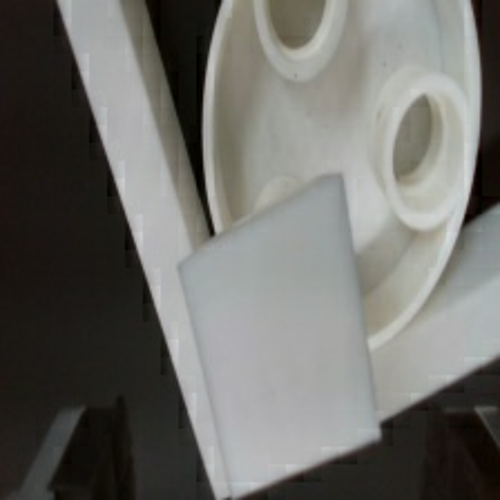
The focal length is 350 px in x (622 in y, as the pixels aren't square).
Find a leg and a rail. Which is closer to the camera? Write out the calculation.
Leg: at (280, 347), depth: about 7.7 cm
Rail: at (139, 157), depth: about 13.2 cm
Comparison: 7.7 < 13.2
Answer: leg
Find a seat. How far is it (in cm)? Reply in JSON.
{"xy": [335, 112], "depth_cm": 14.9}
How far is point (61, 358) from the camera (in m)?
0.185
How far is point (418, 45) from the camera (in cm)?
14.0
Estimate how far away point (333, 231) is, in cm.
7.1
